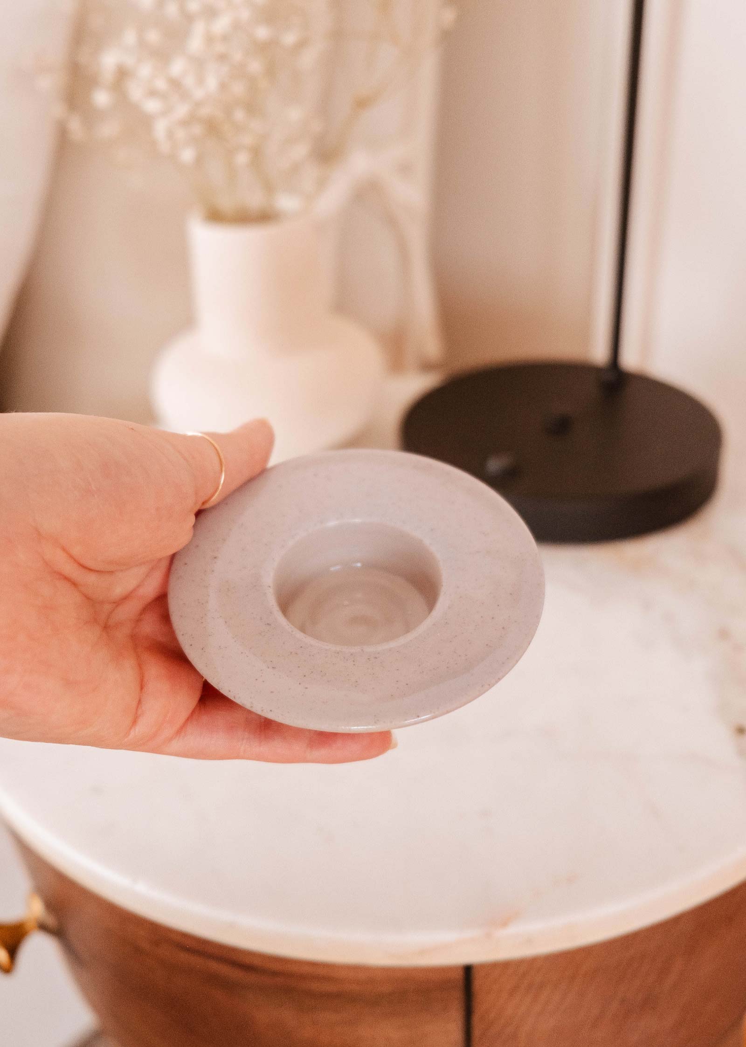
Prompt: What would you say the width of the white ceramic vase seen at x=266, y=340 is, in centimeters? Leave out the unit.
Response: 15.0

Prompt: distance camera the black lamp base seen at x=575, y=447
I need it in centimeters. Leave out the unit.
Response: 83.4

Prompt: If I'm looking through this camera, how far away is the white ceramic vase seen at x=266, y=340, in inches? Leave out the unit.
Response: 34.7

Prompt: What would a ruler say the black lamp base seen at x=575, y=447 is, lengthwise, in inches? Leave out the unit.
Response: 7.0

